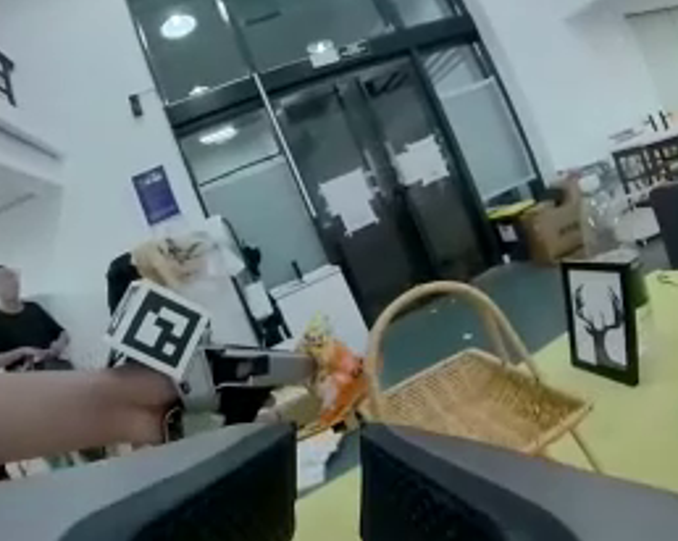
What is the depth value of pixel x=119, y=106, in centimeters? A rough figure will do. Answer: From the viewpoint of this photo, pixel x=119, y=106 is 298 cm away.
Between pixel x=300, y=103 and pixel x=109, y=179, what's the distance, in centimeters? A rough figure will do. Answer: The estimated distance from pixel x=109, y=179 to pixel x=300, y=103 is 187 cm.
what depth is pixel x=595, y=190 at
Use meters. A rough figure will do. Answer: The camera is separated from pixel x=595, y=190 by 0.61 m.
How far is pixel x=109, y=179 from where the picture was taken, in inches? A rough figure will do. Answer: Pixel x=109, y=179 has a depth from the camera of 118 in.
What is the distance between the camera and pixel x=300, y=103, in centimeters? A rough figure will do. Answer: Pixel x=300, y=103 appears at a camera distance of 357 cm.
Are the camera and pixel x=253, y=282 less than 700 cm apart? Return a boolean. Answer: True
